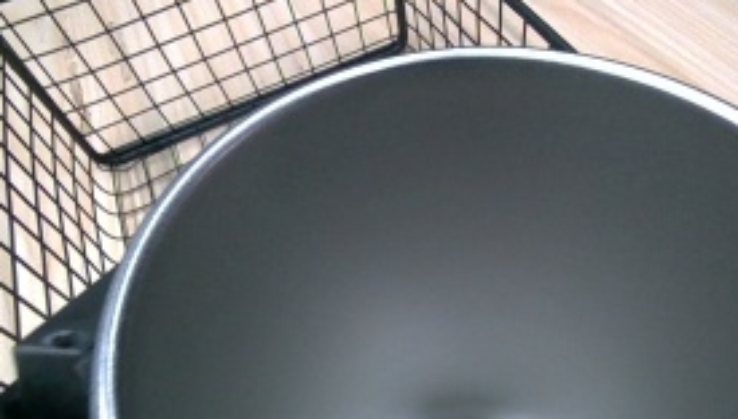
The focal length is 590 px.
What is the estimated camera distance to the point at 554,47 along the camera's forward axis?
0.495 feet

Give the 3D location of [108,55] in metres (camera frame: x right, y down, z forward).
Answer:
(-0.131, -0.078, 0.306)

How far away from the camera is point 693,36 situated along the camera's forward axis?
0.808 feet

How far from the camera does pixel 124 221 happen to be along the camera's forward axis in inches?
9.21

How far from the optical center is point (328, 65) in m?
0.27

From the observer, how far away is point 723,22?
0.25m

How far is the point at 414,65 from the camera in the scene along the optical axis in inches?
2.73

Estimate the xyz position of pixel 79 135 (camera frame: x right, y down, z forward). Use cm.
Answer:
(-11.6, -3.0, 24.4)

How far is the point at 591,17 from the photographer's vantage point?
0.27 m

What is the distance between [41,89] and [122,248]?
6.4 cm

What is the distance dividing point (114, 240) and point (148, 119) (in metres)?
0.07

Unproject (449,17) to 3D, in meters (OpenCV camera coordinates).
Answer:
(0.038, -0.091, 0.274)

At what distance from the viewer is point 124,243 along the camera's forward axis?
0.23m

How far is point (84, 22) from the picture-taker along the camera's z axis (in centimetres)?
32.7
